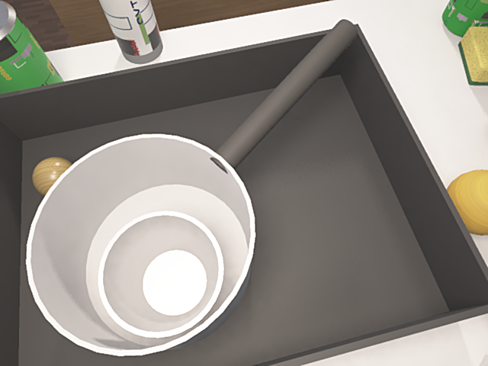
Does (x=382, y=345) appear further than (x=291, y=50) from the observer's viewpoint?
No

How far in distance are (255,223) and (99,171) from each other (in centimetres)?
15.8

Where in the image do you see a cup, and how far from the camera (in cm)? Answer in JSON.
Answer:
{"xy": [160, 274], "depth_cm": 33.0}

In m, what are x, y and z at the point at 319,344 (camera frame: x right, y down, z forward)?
(0.068, 0.144, 0.320)

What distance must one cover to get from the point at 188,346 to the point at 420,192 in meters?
0.26

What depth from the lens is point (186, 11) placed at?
84.4 cm

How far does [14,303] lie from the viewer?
1.086 ft

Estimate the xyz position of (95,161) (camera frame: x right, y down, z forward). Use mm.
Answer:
(-127, -19, 305)

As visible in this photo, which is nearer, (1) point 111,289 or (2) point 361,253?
(1) point 111,289

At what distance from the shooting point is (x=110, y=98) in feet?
1.28

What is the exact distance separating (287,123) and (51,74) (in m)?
0.27

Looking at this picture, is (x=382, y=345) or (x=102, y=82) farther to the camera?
(x=102, y=82)

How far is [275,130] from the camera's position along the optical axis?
0.42m

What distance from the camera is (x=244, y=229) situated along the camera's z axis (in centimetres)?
35.0

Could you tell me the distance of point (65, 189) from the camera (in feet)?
0.97

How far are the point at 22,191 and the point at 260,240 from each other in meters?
0.26

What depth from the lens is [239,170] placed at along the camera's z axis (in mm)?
395

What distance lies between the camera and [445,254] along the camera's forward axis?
1.037 feet
